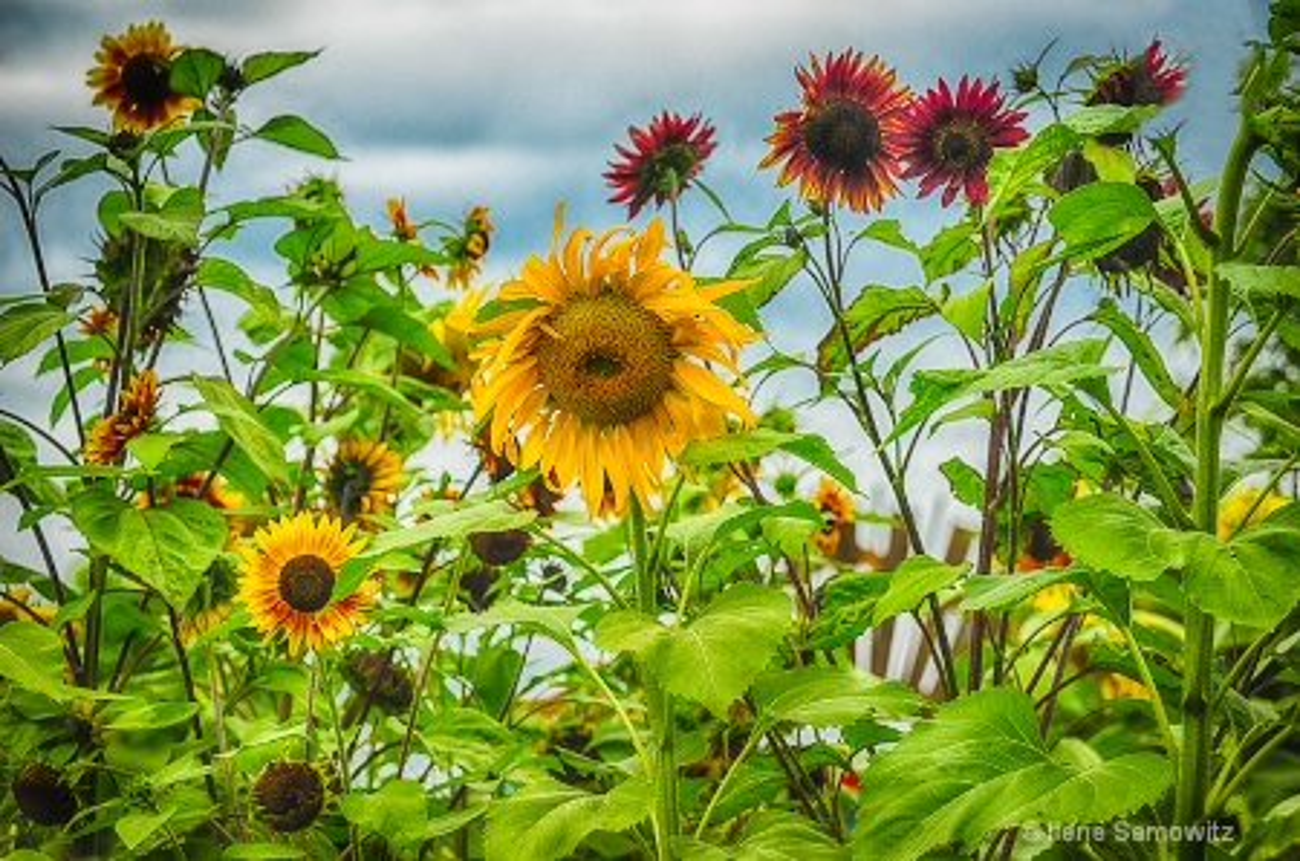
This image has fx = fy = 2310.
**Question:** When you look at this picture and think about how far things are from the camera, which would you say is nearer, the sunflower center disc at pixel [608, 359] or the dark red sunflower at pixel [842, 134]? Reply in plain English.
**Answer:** The sunflower center disc, I think.

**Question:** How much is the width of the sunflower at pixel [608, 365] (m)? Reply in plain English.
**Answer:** The sunflower at pixel [608, 365]: about 0.19 m.

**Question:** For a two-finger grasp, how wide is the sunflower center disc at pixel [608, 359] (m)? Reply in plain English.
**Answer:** Best guess: 0.10 m.

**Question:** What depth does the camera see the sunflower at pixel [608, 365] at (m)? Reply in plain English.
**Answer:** Roughly 1.75 m from the viewpoint.

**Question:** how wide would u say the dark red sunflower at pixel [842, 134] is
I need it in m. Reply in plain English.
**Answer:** About 0.14 m, judging by the image.

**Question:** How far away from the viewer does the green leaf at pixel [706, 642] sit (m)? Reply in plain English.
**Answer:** Approximately 1.62 m.

